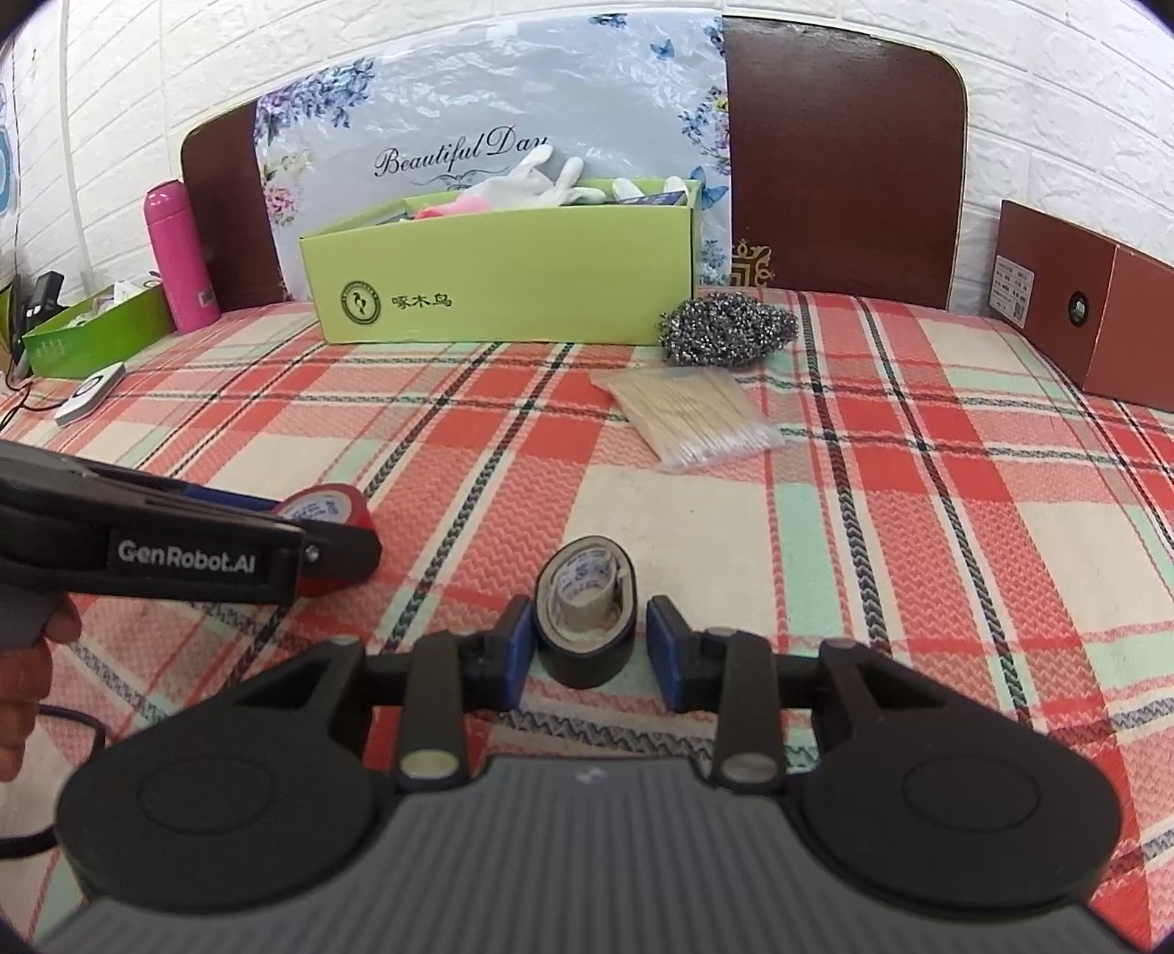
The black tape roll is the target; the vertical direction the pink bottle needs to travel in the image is down.
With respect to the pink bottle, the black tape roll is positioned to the right in the frame.
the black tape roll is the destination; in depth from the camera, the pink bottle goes closer
